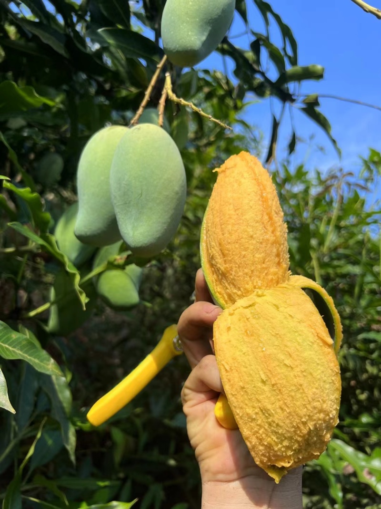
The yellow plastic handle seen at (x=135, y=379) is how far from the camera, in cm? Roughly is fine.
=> 58
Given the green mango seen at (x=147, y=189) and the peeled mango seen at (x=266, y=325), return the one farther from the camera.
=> green mango
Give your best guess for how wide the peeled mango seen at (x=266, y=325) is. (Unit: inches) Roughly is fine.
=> 3
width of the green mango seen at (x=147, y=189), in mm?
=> 61
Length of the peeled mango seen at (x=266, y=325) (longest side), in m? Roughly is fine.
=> 0.22
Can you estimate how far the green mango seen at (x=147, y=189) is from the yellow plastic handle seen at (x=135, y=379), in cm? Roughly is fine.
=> 16
